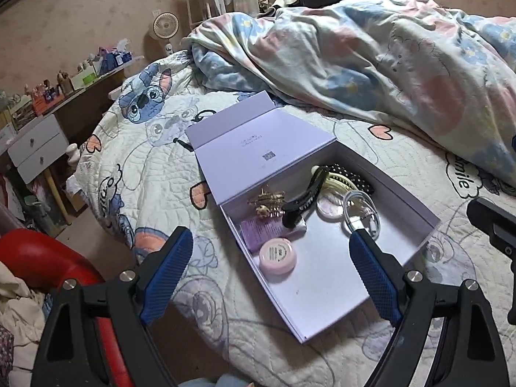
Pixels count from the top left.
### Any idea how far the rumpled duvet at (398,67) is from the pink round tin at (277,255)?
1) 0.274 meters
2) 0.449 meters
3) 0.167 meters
2

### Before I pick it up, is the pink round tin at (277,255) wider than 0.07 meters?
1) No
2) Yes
1

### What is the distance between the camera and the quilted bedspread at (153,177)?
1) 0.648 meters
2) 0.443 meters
2

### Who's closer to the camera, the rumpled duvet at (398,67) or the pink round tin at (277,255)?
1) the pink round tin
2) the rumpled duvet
1

